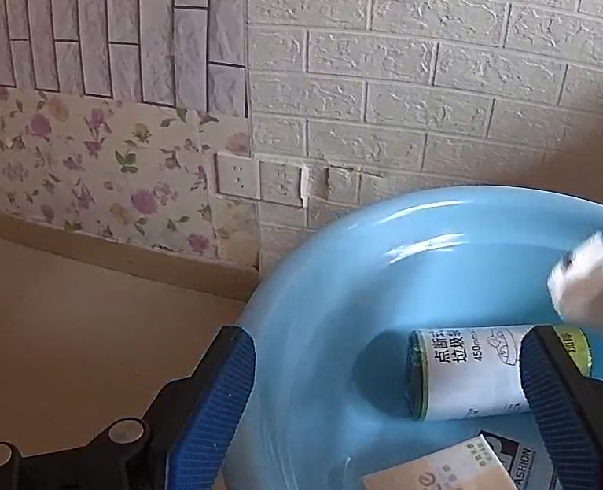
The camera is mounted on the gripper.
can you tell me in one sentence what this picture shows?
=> a gripper's two fingers reach over a big round tub holding a labelled roll and a few other items, near a wall with brick-style and floral coverings.
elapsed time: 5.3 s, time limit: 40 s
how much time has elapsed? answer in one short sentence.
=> 5.3 s have elapsed.
At what distance from the camera does the point located at (592, 283) appear? Tell me briefly.
=> It's 14.4 centimetres away.
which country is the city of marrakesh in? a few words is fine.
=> it's in morocco
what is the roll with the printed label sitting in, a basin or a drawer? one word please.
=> basin
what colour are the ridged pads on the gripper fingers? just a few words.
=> dark blue
